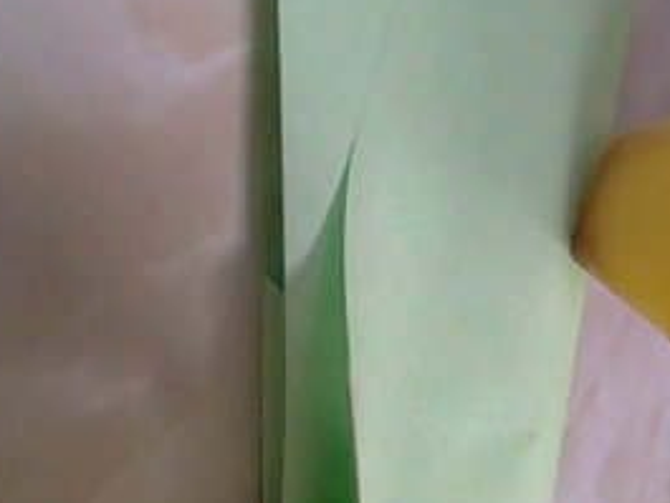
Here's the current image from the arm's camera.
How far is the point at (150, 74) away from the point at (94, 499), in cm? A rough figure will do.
approximately 3 cm
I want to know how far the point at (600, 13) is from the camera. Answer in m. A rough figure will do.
approximately 0.12 m
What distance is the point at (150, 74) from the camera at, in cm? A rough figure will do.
approximately 7 cm
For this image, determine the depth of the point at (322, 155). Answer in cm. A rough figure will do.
approximately 9 cm
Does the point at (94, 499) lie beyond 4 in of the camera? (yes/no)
no
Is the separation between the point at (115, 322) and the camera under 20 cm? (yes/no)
yes
